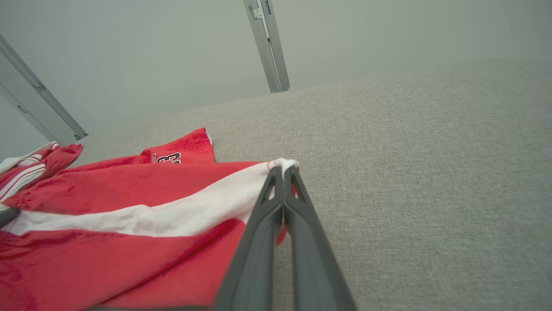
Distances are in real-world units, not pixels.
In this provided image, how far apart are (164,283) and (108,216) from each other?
0.094 metres

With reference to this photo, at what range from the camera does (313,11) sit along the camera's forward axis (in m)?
0.590

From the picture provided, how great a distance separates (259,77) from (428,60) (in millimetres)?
522

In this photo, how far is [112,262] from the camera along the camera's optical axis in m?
0.166

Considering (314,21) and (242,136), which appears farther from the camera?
(314,21)

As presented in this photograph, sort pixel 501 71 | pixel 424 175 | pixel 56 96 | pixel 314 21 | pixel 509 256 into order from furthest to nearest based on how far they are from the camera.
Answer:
pixel 56 96, pixel 314 21, pixel 501 71, pixel 424 175, pixel 509 256

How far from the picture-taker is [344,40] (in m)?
0.624

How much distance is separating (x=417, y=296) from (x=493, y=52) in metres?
0.792

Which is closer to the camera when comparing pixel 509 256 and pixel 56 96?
pixel 509 256

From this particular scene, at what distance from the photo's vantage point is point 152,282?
0.477 ft

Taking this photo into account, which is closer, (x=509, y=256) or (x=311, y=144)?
(x=509, y=256)

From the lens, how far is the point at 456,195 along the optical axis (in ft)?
0.537

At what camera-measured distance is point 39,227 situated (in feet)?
0.647

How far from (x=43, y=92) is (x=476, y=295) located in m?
1.426

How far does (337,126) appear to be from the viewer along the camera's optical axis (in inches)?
10.48

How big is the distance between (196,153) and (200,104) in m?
0.609

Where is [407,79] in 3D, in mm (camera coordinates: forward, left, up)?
(327, -205, 117)

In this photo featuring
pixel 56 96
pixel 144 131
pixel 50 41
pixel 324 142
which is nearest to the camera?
pixel 324 142

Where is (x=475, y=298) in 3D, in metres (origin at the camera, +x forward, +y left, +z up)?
(0.117, -0.117, -0.085)

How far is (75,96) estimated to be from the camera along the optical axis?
883 millimetres

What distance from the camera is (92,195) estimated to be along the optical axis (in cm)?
21.0

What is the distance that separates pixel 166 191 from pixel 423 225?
0.210 m

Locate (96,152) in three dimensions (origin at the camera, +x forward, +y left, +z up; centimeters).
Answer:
(41.3, 35.9, 0.3)
